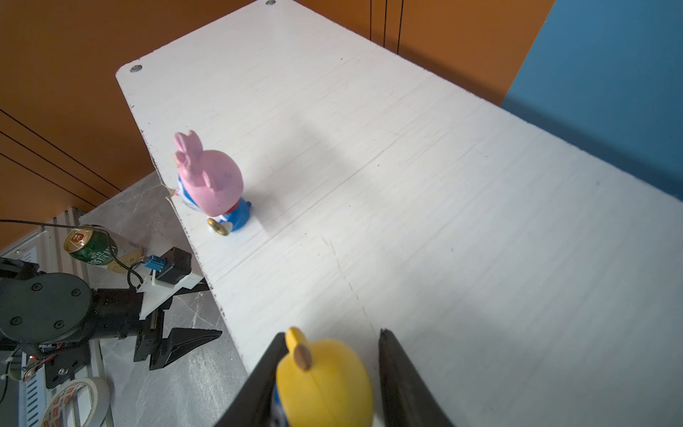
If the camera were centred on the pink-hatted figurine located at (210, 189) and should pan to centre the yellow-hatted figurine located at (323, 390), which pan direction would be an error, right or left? left
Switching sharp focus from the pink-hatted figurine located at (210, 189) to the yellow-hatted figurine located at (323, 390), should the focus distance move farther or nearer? nearer
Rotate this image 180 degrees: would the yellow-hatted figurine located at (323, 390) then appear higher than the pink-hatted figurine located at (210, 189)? yes
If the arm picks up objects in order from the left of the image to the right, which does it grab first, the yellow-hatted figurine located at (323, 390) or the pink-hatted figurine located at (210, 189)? the pink-hatted figurine
